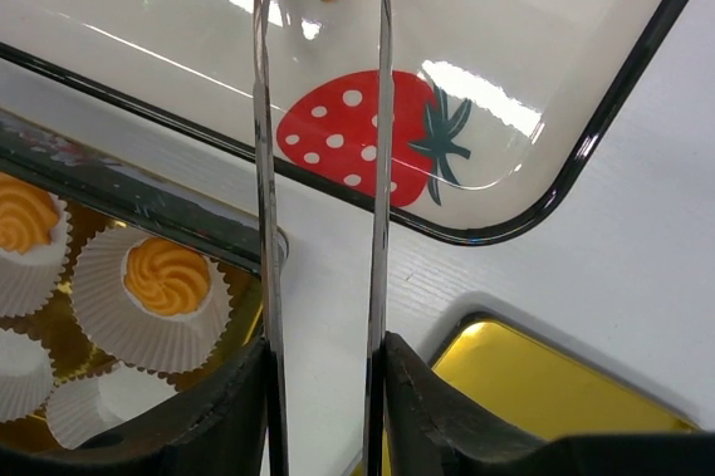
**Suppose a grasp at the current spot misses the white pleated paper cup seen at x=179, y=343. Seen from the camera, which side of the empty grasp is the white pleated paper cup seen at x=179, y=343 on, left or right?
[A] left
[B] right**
A

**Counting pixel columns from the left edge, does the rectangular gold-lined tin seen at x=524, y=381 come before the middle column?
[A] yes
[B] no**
B

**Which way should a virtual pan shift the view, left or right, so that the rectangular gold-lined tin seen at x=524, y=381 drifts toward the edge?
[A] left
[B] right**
A

